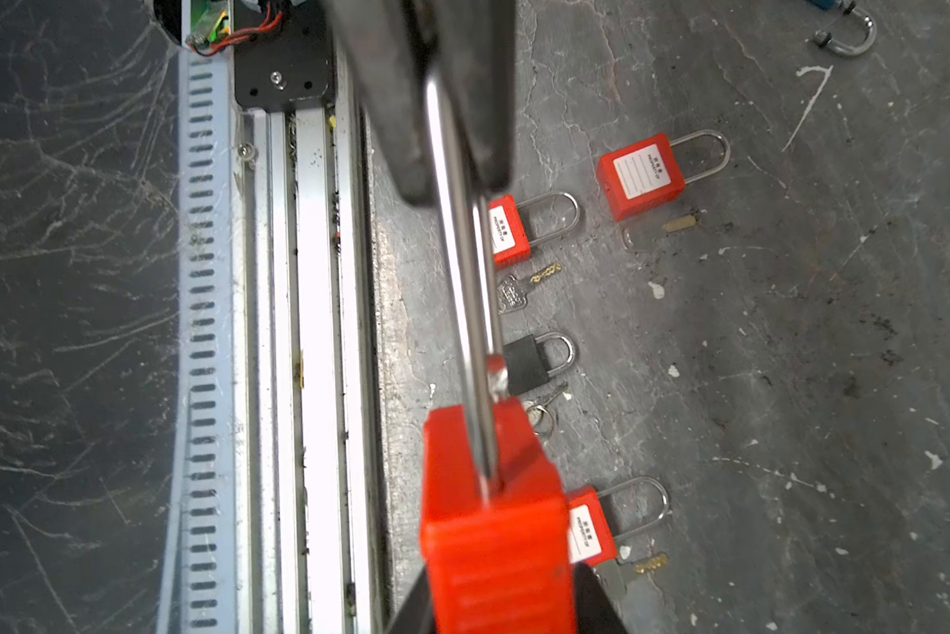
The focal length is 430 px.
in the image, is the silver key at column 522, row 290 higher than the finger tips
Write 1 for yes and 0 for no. 1
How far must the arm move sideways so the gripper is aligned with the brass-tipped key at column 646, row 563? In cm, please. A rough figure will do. right by 9
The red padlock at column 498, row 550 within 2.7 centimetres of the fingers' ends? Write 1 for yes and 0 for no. 0
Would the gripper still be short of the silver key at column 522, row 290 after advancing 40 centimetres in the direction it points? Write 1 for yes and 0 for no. 0
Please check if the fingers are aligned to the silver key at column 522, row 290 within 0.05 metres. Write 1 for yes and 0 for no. 1
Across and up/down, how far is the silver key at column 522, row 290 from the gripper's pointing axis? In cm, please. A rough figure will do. right by 1, down by 2
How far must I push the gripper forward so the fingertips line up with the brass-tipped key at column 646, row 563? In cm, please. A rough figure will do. 12
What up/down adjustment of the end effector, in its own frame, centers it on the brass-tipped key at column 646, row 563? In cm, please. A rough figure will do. down by 16
